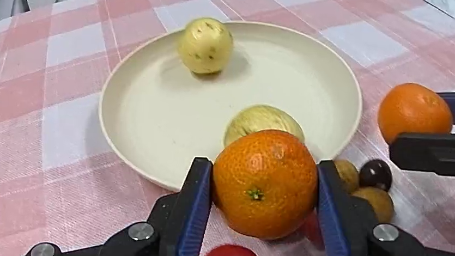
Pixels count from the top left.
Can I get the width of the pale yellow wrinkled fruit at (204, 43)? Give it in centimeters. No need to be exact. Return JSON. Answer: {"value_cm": 4}
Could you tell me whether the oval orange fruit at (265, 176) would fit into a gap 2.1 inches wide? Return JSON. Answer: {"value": true}
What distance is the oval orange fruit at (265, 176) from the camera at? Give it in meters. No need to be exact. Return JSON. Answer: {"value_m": 0.10}
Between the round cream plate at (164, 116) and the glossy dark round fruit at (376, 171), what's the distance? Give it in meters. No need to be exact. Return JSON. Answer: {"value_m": 0.16}
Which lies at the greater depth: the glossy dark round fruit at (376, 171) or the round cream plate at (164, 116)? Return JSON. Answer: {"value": "round cream plate"}
